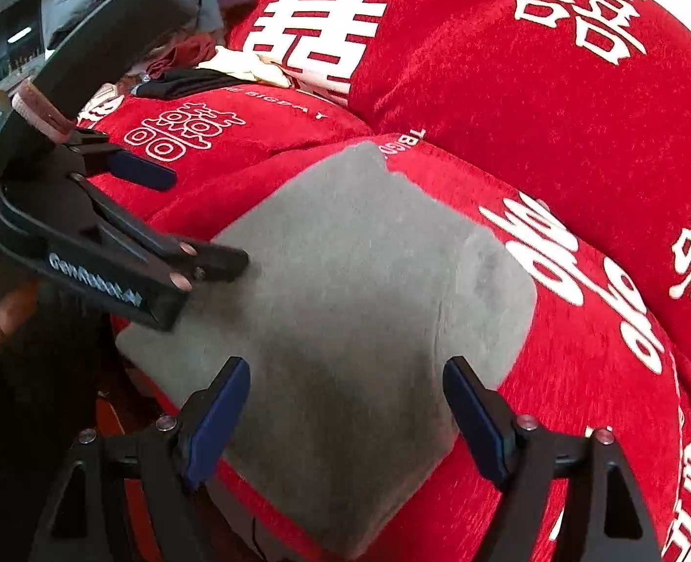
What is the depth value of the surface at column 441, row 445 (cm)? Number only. 12.3
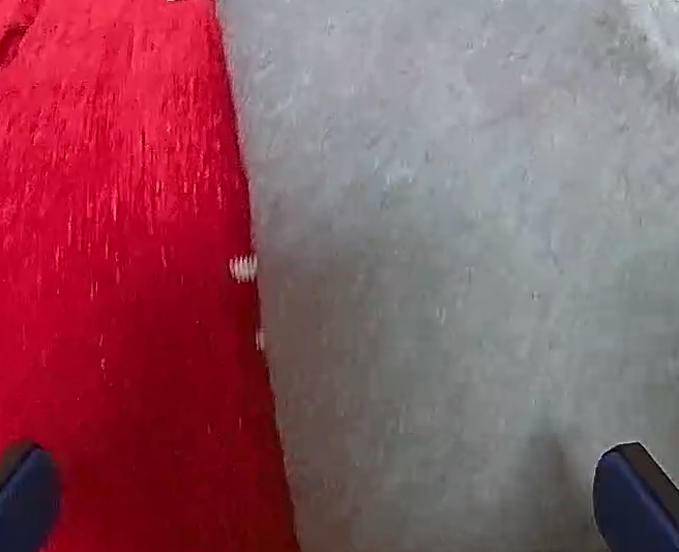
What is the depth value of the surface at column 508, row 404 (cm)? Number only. 13.3
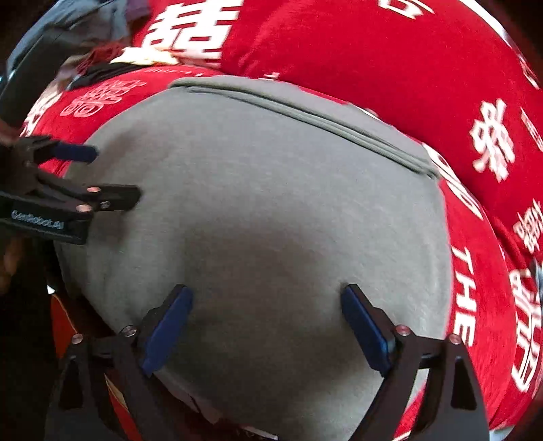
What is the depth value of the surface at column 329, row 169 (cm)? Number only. 17.3
